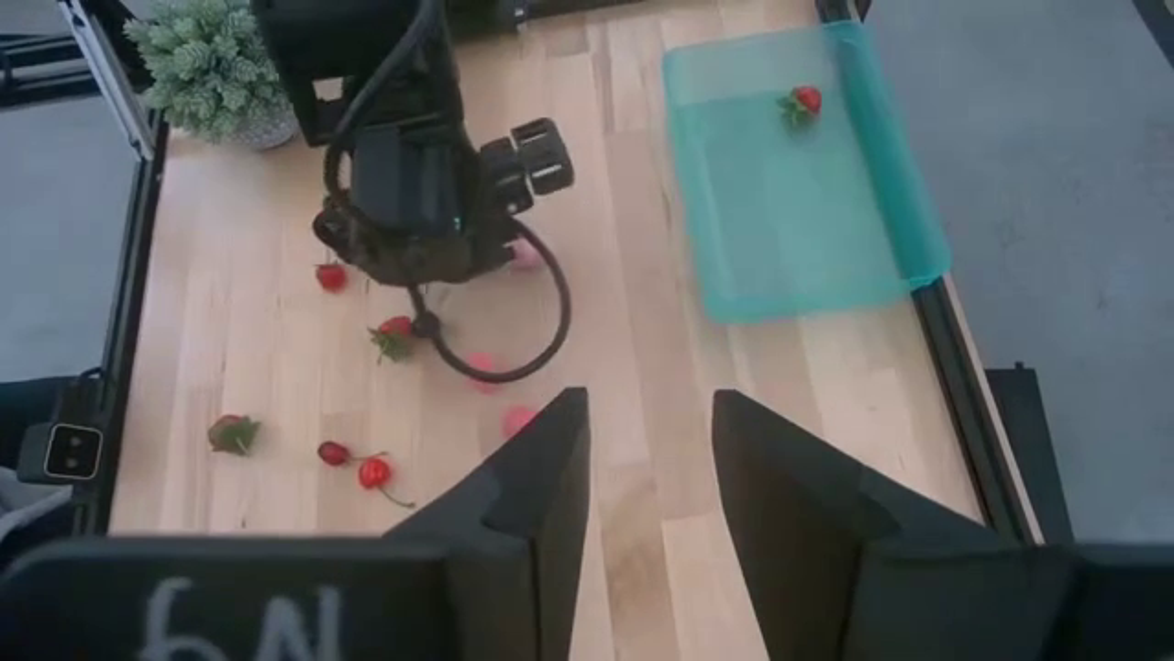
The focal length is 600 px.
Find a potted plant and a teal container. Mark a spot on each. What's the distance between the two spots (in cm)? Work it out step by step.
Potted plant: at (217, 94), depth ≈ 52.2 cm
Teal container: at (817, 237), depth ≈ 53.5 cm
Offset across the image ≈ 54.9 cm
Depth offset = 53.5 - 52.2 = 1.3 cm
Distance = √(offset across the image² + depth offset²) = √(54.9² + 1.3²) = 54.9 cm
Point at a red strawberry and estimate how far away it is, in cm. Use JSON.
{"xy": [323, 268], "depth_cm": 55.4}
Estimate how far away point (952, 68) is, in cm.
157.6
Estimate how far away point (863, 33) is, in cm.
53.9
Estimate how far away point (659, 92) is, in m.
0.60
